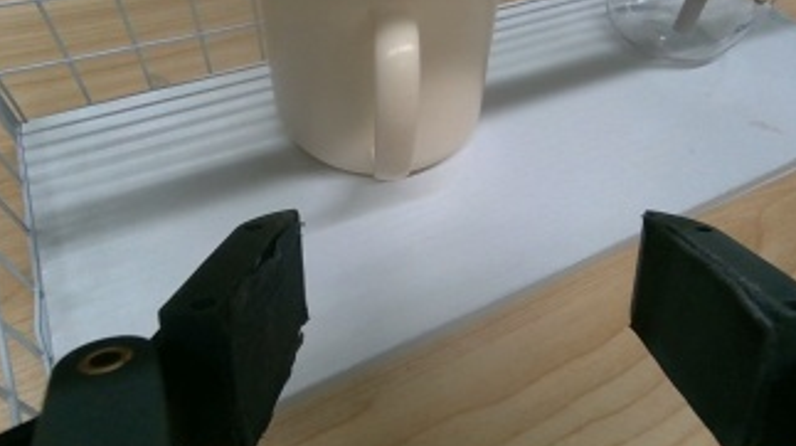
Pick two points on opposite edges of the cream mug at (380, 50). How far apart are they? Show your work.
Physical span ≈ 7.4 cm
Edges: (267, 50), (486, 50)
Span in the image = 486 − 267 = 219 px
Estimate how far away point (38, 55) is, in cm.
26.2
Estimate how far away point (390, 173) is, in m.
0.164
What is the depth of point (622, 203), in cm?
21.1
